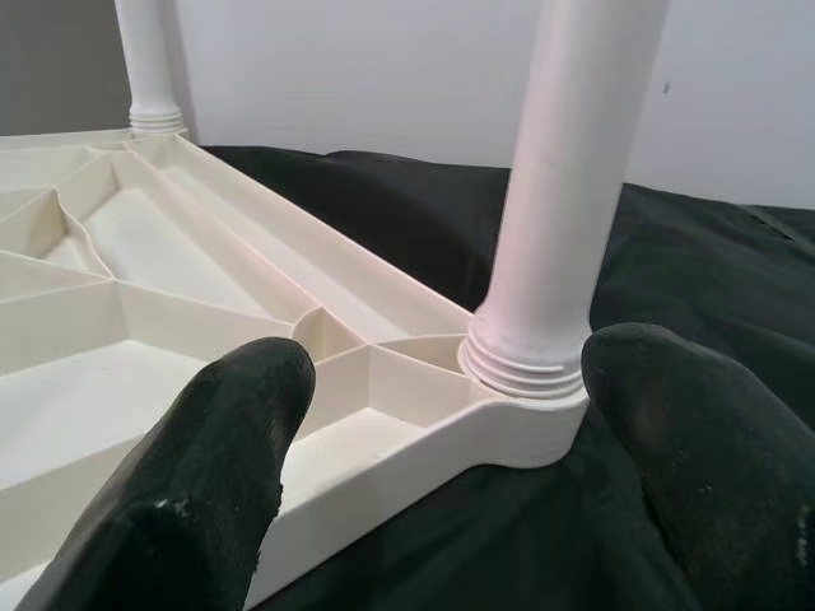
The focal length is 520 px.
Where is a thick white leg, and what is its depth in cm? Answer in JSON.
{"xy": [595, 51], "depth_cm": 13.3}
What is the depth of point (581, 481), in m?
0.179
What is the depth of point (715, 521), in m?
0.064
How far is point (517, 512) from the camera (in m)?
0.166
